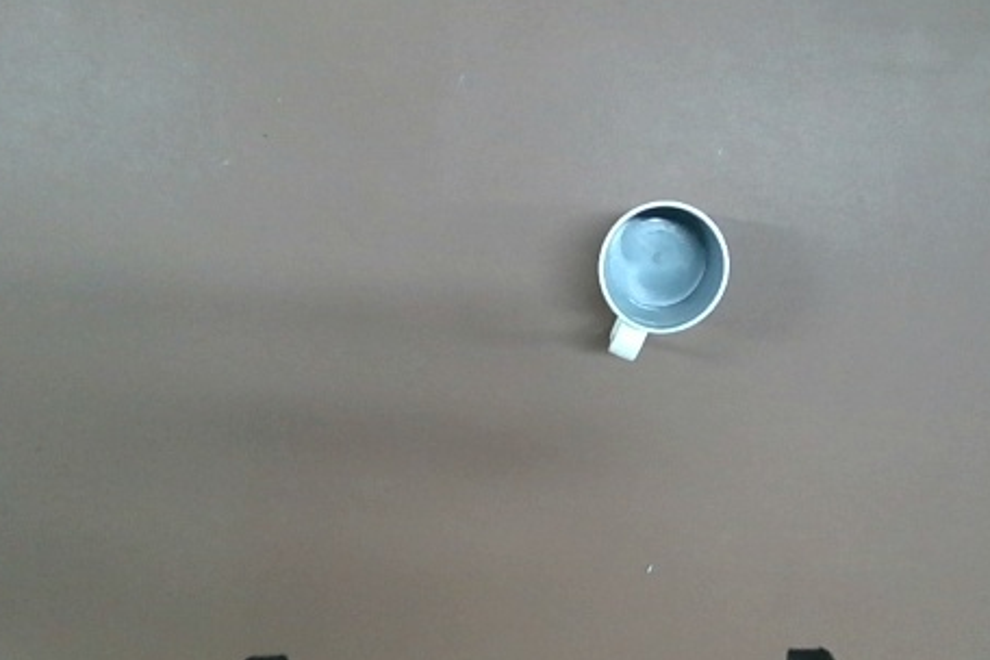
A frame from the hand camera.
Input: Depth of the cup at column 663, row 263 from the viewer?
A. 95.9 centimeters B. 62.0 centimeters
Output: B. 62.0 centimeters
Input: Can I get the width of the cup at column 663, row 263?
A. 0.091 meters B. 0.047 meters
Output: A. 0.091 meters
